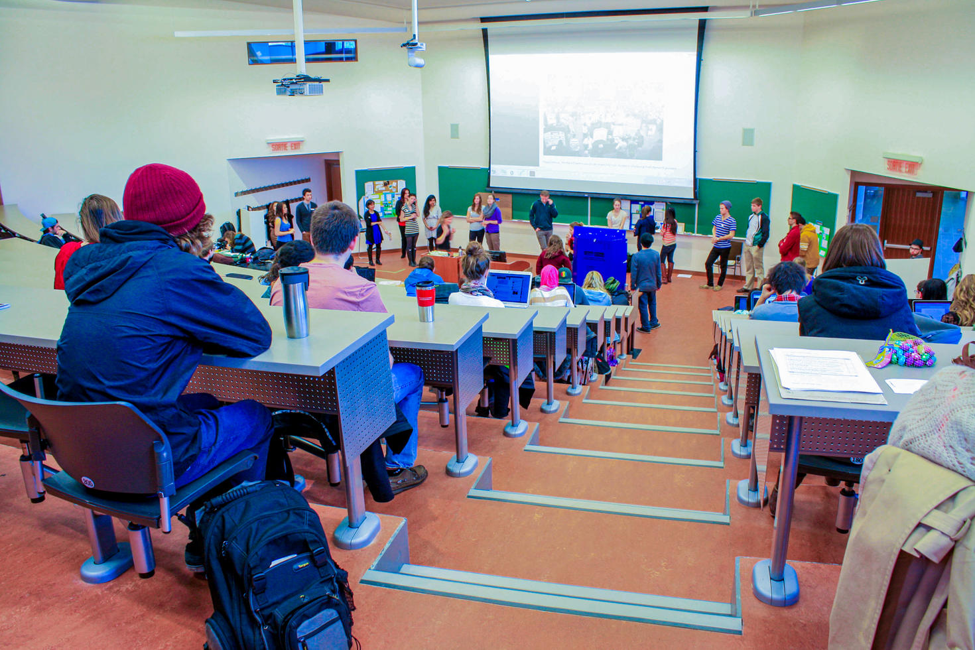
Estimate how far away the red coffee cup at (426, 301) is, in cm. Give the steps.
Edges: (425, 281), (425, 322)
Real size: about 18.9 cm
Apparent size = 322 - 281 = 41 px
Focal length: about 660 px
Depth = focal length * real size / apparent size = 660 * 18.9 / 41 = 304.2 cm
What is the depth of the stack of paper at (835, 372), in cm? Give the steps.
Edges: (769, 350), (886, 403)
Real size: about 38.6 cm
Apparent size = sqrt((886 - 769)^2 + (403 - 350)^2) = 128 px
Depth = focal length * real size / apparent size = 660 * 38.6 / 128 = 199.0 cm
